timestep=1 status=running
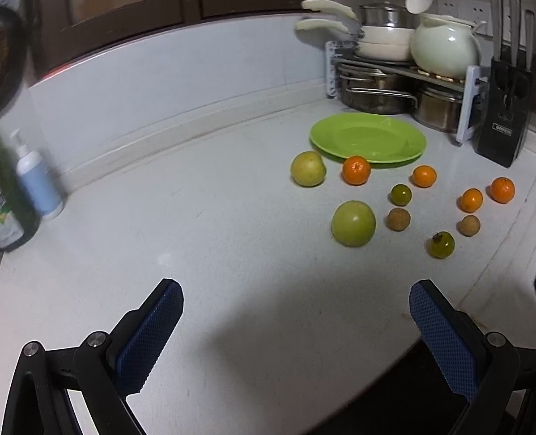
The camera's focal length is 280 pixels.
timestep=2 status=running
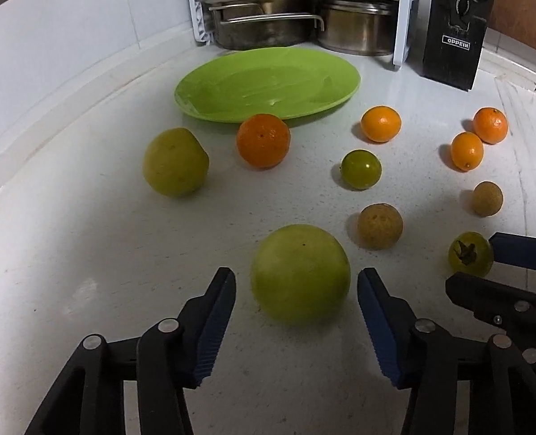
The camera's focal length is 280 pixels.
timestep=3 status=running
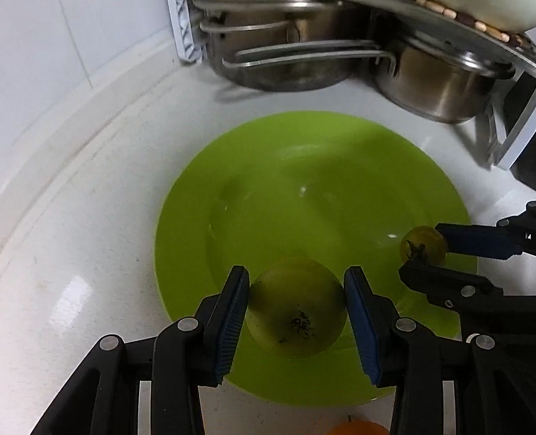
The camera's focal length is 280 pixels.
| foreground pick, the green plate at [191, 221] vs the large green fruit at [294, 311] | the large green fruit |
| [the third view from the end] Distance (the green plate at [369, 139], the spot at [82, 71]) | 0.59 m |
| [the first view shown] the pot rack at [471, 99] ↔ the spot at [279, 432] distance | 0.57 m |
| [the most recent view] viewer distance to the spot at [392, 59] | 0.22 m |
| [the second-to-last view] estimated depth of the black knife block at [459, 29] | 0.24 m |
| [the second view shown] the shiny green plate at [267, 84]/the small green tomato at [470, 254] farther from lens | the shiny green plate |
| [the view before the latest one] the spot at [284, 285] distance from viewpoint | 0.11 m |
